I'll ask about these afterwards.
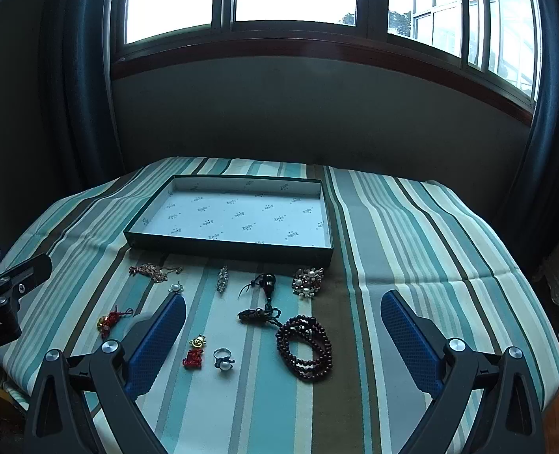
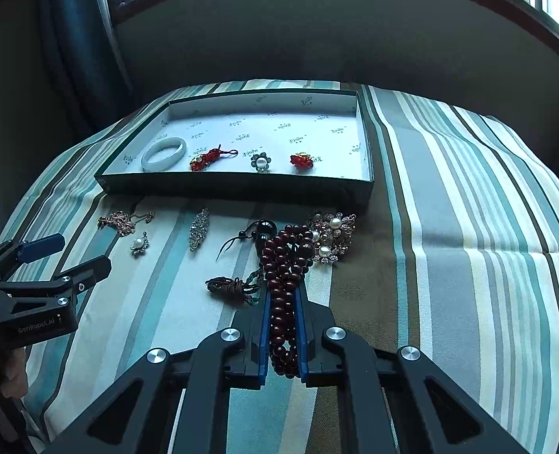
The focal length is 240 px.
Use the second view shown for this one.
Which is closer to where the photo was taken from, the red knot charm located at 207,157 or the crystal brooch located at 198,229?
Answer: crystal brooch
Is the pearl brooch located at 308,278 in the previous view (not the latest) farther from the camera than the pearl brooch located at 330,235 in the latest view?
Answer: yes
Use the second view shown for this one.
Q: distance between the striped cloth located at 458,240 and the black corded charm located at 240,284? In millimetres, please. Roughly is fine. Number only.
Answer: 193
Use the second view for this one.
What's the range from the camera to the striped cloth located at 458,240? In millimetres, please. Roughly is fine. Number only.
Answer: 177
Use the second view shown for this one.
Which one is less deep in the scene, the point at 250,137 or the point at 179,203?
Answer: point at 179,203
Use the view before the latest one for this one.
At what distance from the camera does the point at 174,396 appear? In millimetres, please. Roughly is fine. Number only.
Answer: 185
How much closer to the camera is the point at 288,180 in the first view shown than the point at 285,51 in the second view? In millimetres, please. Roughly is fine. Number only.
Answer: 123
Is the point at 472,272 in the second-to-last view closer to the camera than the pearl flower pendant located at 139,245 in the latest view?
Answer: no
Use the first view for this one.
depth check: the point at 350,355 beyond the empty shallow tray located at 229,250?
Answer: no
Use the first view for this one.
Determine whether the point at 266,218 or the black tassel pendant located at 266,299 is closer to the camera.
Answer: black tassel pendant located at 266,299
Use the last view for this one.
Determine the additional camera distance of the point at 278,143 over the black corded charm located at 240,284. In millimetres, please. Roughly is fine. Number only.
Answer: 124
